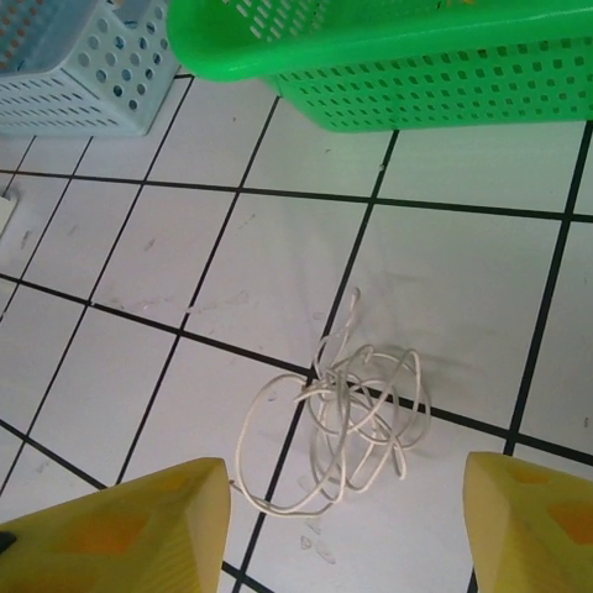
Which side should I shove the green basket @ [540, 40] from, left or right, so it slides out of the frame across the closer side edge? Left
If the camera swivels sideways, in which direction, left or right, is the light blue basket @ [74, 67] lost before it is ever centred? Right
Does moving the light blue basket @ [74, 67] to the image centre require decreasing its x-coordinate? No
